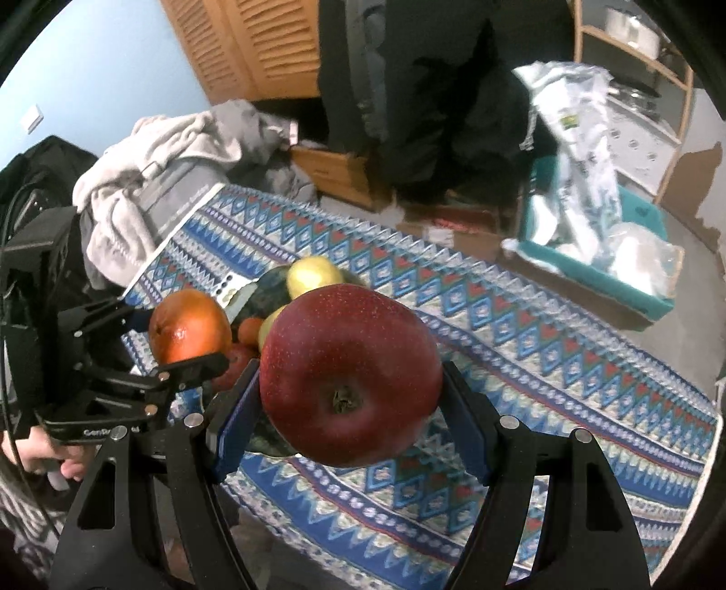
Q1. I want to know how far the spot at pixel column 285, row 107 is from the camera. Measure in mm. Write numbers in words.
A1. Eight hundred forty-three millimetres.

Q2. Judge whether the cardboard box at column 340, row 175 lies more than 1000 millimetres away from the camera.
A2. Nope.

Q3. Give me the range from the camera to the dark red apple at column 349, row 381. Measure in mm. Write numbers in words.
A3. Ninety millimetres.

Q4. Which object lies further away from the lens, the spot at pixel column 306, row 392 or the spot at pixel column 390, row 295?
A4. The spot at pixel column 390, row 295.

Q5. camera to the plate at column 267, row 295 distance pls
Measure in mm. Write numbers in words.
A5. Four hundred six millimetres.

Q6. What is the true 3D distance from the plate at column 267, row 295 to the cardboard box at column 340, row 175 in mm? Write numbers in words.
A6. Five hundred ninety-eight millimetres.

Q7. Which is nearer to the camera, would you say: the spot at pixel column 453, row 202 or the spot at pixel column 453, row 423?
A7. The spot at pixel column 453, row 423.

